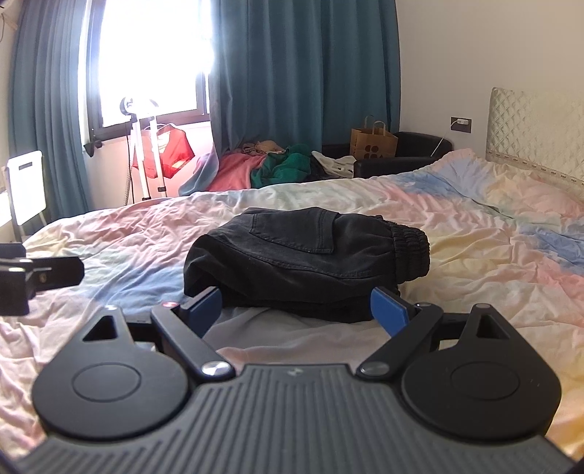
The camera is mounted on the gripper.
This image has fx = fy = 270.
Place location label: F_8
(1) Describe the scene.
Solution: A folded dark garment lies on a wide, pastel-patterned cloth in a bright room. Behind it are a window, some red and green fabric, and a brown box-like item. Dark gripper parts show along the bottom edge.
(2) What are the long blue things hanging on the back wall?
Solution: Curtains.
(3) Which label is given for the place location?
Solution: The place location label is F_8.
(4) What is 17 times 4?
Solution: 17 times 4 is 68.
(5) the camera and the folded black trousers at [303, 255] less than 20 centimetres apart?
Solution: no
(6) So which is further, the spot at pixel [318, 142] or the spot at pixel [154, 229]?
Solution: the spot at pixel [318, 142]
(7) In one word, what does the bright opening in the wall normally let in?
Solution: Light
